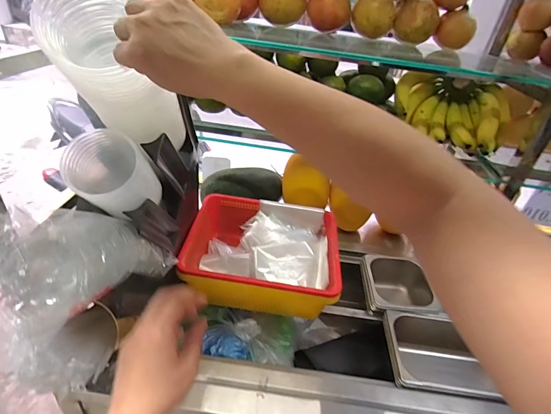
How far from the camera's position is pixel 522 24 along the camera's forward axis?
2.446 ft

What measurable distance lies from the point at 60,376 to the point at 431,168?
44.5cm

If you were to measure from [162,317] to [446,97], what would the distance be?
82.7 cm

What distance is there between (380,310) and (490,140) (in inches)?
17.64

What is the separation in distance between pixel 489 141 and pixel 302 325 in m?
0.643

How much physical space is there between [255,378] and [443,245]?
491mm

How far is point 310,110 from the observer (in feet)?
0.850

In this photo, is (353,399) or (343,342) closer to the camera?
(353,399)

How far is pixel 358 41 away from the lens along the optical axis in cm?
79.3

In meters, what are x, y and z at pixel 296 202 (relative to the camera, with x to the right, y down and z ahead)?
(0.059, -0.013, 0.950)

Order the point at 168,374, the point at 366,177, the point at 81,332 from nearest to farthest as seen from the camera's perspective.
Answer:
the point at 366,177, the point at 168,374, the point at 81,332

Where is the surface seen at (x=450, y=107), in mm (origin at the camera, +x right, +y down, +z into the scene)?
(431, -246, 812)

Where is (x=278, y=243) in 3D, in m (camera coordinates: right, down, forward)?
(0.007, 0.089, 0.807)

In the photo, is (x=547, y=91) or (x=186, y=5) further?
(x=547, y=91)

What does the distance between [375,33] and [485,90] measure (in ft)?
0.946

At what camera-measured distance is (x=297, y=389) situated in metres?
0.594

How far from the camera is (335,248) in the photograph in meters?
0.744

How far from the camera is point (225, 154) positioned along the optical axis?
3.613ft

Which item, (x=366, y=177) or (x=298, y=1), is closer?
(x=366, y=177)

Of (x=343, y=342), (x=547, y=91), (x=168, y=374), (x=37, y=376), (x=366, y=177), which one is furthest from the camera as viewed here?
(x=343, y=342)

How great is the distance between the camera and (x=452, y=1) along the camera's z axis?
2.384 feet

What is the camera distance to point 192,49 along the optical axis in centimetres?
25.8

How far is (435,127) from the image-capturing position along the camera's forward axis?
758 millimetres
